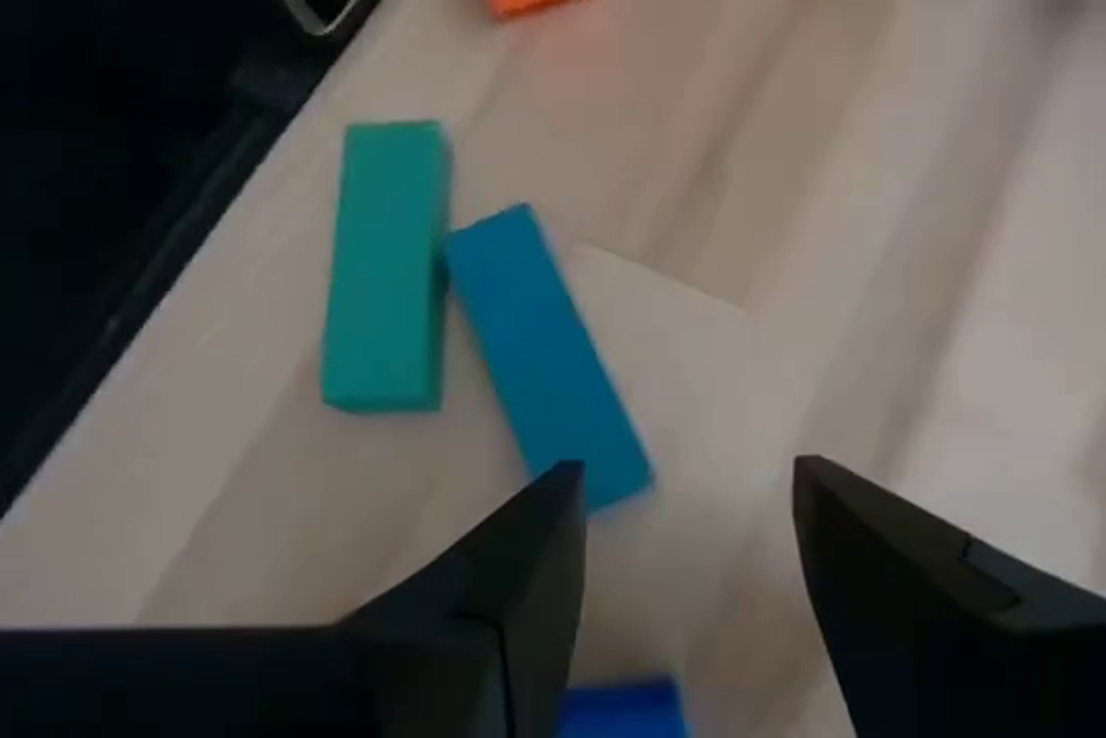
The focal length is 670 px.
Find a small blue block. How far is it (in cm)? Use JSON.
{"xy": [570, 423], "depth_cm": 14.5}
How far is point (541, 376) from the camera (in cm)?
14.8
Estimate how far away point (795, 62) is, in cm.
18.2
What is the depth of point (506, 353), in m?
0.151
